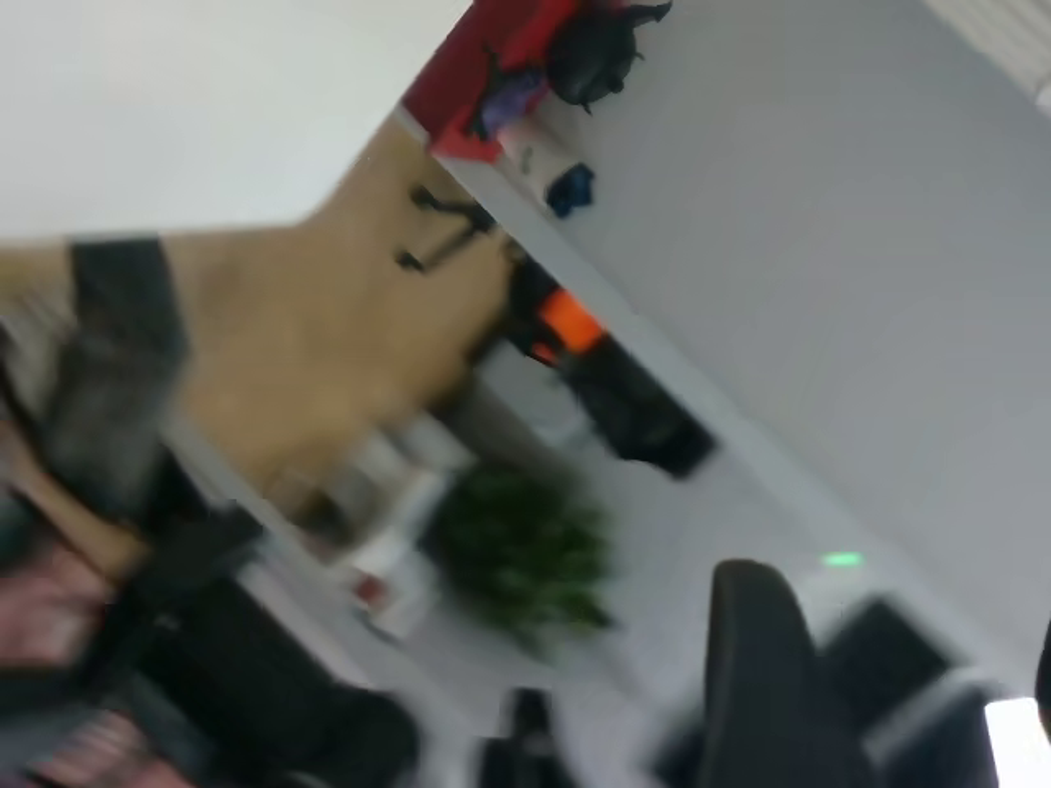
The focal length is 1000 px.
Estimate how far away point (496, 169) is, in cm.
155.9
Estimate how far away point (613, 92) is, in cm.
142.9
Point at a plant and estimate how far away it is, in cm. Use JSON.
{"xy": [523, 550], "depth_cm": 438.7}
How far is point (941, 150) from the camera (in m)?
1.32
